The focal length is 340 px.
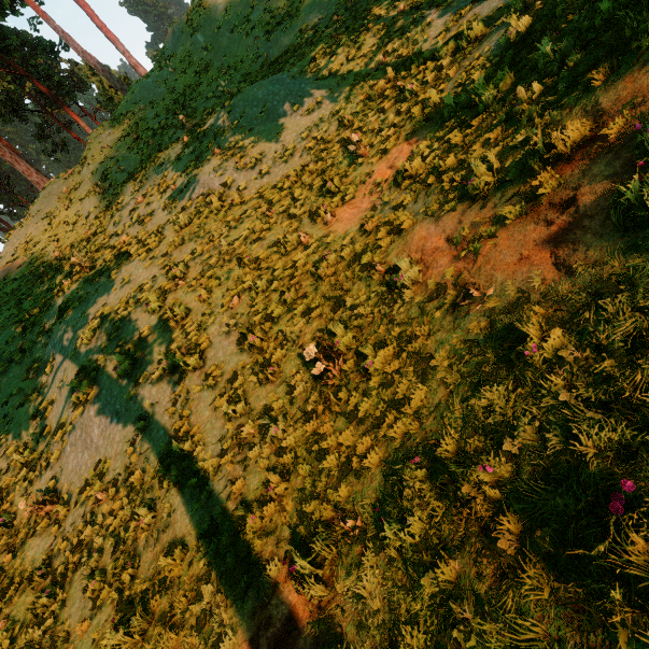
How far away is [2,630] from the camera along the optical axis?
6.77 m

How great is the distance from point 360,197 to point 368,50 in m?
8.24

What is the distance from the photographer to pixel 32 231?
69.5 feet

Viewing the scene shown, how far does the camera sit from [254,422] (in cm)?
609

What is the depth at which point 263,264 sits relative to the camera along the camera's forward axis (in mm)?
8922

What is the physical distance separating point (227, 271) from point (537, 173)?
24.4 feet

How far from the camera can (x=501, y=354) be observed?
11.4ft

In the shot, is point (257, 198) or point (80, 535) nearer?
point (80, 535)

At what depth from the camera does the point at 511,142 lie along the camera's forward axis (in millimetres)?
5185

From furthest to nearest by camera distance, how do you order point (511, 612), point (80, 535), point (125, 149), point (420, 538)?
point (125, 149) > point (80, 535) > point (420, 538) > point (511, 612)

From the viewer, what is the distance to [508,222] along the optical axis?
4.40 metres

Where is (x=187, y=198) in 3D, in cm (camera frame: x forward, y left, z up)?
(1367, 546, 501)

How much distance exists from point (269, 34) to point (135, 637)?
25.2 meters

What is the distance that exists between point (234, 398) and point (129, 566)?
3220mm

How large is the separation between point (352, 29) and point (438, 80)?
7.10 metres

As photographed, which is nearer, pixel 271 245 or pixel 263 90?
pixel 271 245

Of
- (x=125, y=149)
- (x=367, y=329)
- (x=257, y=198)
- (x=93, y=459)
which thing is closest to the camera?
(x=367, y=329)

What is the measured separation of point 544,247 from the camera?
378cm

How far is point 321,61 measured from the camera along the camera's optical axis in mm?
14085

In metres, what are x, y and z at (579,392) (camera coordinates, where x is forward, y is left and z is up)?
(2.71, -1.99, -0.53)

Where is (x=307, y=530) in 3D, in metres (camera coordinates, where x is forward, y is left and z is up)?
(4.24, 0.22, -2.54)

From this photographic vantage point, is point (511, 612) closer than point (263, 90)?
Yes

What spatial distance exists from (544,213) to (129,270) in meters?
12.1
